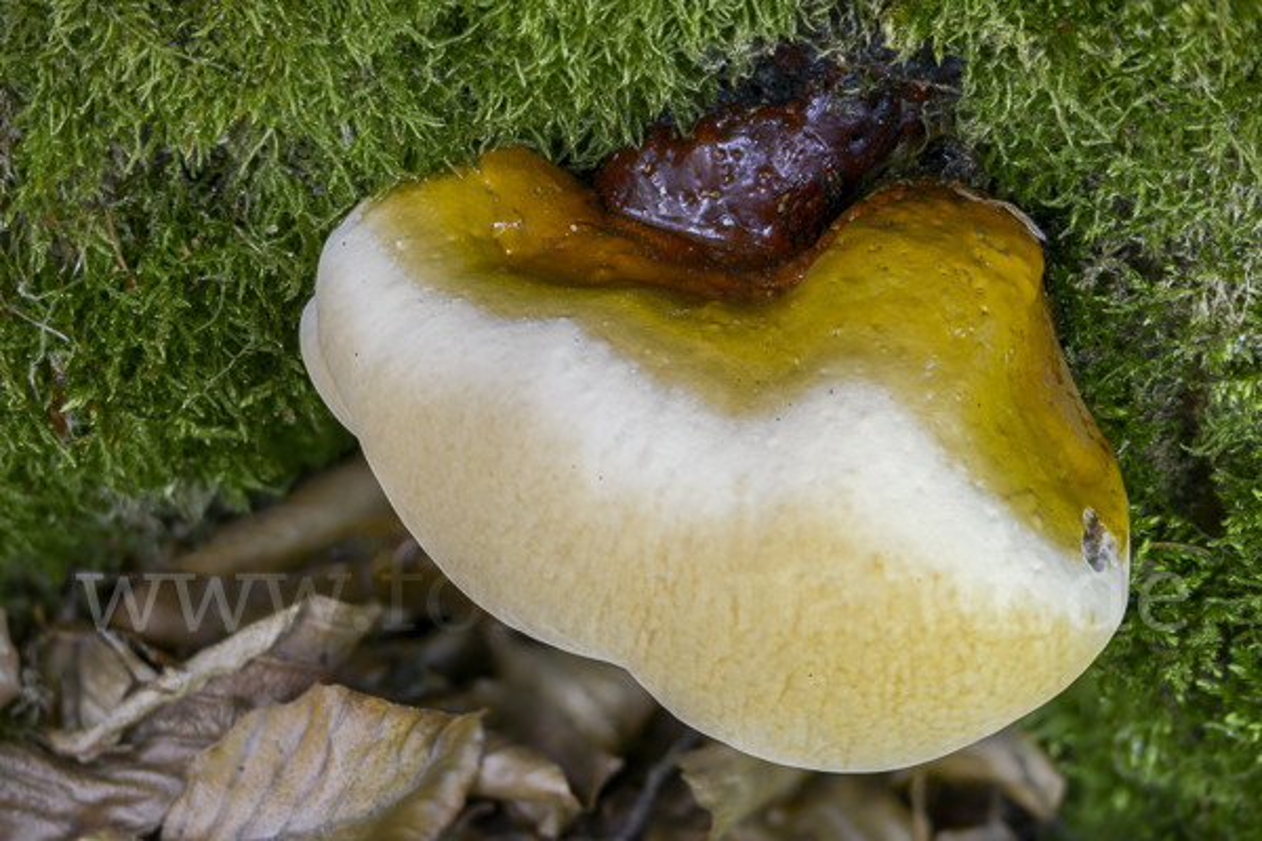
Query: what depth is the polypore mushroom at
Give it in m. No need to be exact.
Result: About 0.17 m.
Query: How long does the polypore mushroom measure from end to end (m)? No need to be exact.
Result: About 0.13 m.
